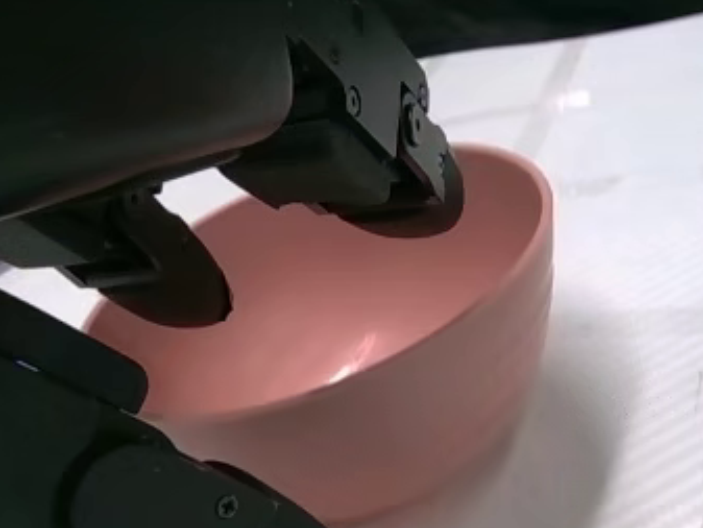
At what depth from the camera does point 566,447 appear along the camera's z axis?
19.8cm

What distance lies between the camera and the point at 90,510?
0.317ft

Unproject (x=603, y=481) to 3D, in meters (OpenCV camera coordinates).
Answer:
(0.057, 0.049, 0.185)

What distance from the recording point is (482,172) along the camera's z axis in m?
0.21

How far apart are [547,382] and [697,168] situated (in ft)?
0.41

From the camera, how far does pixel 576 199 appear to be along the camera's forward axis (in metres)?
0.31

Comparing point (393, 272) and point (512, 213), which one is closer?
point (512, 213)

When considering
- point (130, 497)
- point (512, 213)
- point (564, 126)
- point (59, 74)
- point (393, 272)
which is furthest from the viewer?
point (564, 126)

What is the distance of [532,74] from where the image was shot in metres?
0.45

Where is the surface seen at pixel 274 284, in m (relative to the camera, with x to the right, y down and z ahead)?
(-0.023, 0.006, 0.246)

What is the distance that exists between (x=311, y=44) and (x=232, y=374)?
0.14 meters

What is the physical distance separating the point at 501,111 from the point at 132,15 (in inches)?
14.09

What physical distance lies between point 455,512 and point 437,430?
35mm

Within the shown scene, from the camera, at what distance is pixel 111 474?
9.9 centimetres

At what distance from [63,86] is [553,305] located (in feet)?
0.68

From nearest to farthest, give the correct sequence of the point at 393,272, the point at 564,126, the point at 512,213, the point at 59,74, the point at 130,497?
the point at 59,74 → the point at 130,497 → the point at 512,213 → the point at 393,272 → the point at 564,126

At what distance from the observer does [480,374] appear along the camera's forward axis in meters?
0.17

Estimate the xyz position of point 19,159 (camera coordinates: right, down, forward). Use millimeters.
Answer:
(-27, -9, 67)

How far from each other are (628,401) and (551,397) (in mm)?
20

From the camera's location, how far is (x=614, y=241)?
0.28 m

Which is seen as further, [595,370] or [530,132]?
[530,132]

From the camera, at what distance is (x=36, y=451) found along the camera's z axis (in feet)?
0.30

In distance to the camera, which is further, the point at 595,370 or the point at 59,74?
the point at 595,370
